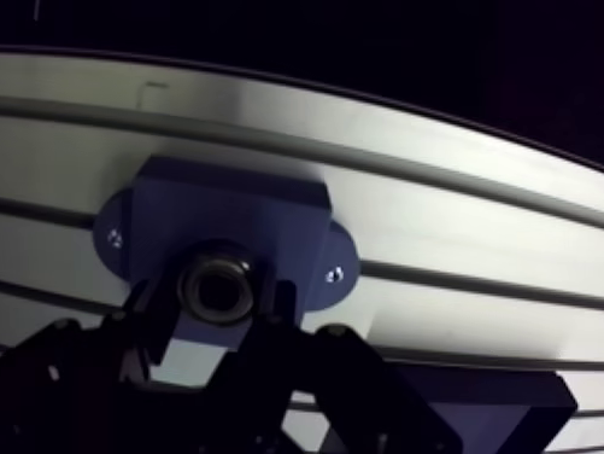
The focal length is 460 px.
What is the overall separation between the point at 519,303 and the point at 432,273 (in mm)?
55

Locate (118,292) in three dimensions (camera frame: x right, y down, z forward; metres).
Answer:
(-0.091, 0.032, 0.215)

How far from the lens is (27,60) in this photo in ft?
0.528

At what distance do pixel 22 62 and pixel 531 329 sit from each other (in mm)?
290

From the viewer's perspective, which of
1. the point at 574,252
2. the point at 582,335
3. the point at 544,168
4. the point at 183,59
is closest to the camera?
the point at 183,59

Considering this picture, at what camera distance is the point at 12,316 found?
0.221 meters

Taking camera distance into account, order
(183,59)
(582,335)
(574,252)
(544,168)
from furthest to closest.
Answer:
(582,335)
(574,252)
(544,168)
(183,59)

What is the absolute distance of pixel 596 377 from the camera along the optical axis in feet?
0.866

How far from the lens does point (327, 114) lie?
0.179m

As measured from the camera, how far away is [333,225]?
7.70 inches

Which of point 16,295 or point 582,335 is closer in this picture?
point 16,295

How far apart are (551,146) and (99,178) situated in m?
0.204

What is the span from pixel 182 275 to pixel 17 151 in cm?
9.9

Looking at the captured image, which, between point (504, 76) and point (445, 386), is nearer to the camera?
point (504, 76)

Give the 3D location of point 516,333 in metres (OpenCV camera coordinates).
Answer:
(0.122, 0.060, 0.237)

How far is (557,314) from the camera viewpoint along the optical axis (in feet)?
0.765

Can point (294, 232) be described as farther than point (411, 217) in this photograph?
No

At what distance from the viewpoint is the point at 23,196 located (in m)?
0.188

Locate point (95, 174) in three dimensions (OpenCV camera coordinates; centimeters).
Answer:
(-9.0, -2.3, 18.6)

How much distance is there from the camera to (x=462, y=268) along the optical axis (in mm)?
215

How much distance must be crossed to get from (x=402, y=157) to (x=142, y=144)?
108 millimetres

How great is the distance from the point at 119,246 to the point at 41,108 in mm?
73

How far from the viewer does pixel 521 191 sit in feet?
0.668
